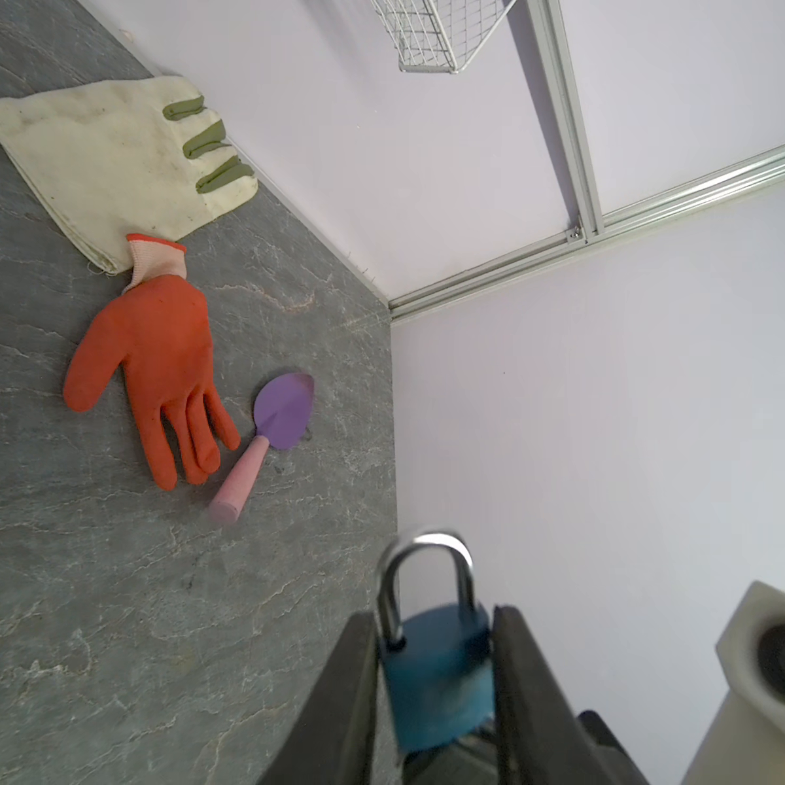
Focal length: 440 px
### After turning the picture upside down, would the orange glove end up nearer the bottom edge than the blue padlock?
Yes.

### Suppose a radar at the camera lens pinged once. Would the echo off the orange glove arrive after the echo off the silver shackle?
Yes.

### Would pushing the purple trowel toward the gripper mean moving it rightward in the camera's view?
Yes.

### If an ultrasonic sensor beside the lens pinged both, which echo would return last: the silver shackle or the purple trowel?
The purple trowel.

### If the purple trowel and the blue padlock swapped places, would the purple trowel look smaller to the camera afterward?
No.

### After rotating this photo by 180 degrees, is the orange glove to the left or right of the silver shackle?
Right.

